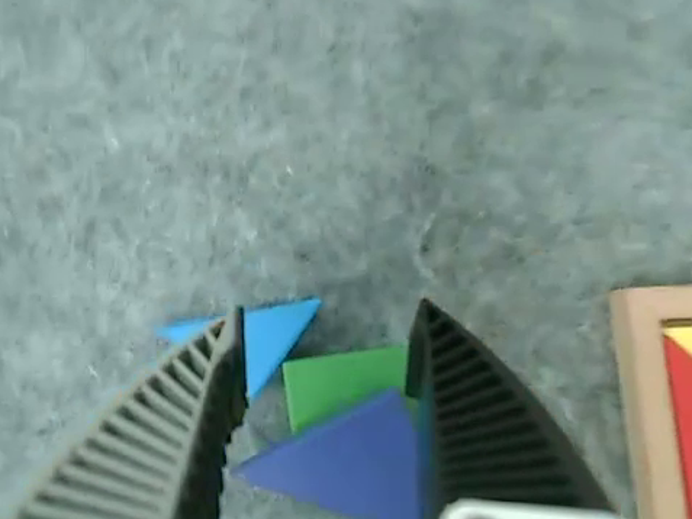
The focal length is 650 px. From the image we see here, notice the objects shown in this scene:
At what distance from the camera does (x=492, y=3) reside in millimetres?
207

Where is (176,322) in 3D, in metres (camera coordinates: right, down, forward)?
(-0.048, 0.018, 0.184)

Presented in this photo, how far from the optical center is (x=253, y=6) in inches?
7.95

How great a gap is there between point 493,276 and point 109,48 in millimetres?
134

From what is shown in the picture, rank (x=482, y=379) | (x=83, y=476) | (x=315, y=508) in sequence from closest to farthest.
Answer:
1. (x=83, y=476)
2. (x=482, y=379)
3. (x=315, y=508)

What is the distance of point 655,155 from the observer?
0.203 m

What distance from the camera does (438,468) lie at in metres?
0.090

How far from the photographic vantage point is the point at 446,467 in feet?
0.296

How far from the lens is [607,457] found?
0.188 m

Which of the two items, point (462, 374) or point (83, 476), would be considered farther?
point (462, 374)

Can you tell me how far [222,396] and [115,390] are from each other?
82mm

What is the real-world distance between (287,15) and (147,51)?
4.5 cm

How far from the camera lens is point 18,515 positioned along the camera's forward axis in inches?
3.10

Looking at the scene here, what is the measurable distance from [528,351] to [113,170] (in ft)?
0.431

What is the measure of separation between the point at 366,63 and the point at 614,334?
0.108 m

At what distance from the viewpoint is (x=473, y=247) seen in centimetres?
19.4

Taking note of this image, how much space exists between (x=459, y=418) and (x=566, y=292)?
0.106 meters

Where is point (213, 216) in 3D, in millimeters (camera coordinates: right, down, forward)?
(-39, -12, 189)

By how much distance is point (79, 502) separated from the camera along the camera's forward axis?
8.1 cm

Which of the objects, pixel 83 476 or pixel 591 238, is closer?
pixel 83 476

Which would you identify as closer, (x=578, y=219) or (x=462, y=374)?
(x=462, y=374)

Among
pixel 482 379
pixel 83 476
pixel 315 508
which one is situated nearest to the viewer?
pixel 83 476

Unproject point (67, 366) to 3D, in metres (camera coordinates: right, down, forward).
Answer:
(-0.077, 0.030, 0.180)
